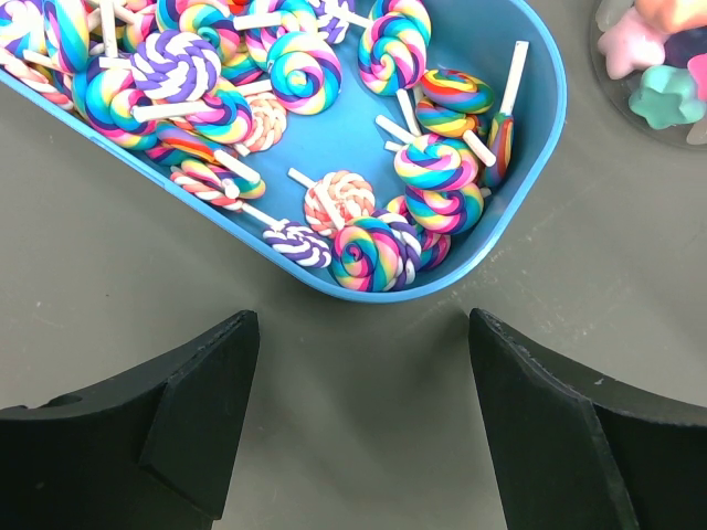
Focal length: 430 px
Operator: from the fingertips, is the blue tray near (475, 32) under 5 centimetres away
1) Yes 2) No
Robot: 2) No
